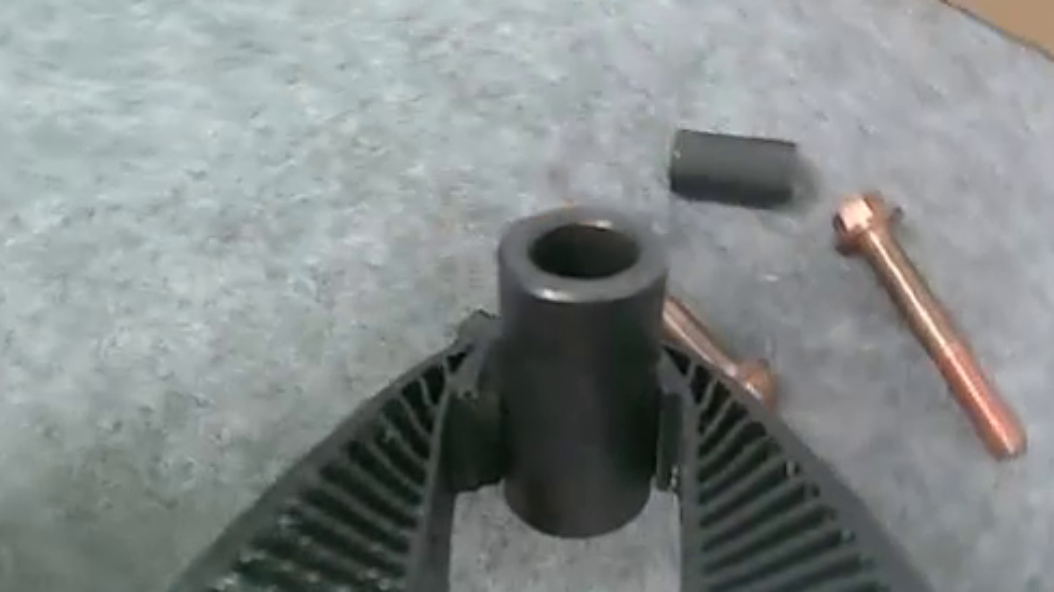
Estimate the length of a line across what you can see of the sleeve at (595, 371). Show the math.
Real span ≈ 1.9 cm
Edge pixels: (495, 370), (655, 373)
Span in pixels = √((655 − 495)² + (373 − 370)²) = 160 px
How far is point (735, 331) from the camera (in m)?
0.261
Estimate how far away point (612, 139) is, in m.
0.289
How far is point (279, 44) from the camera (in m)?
0.300
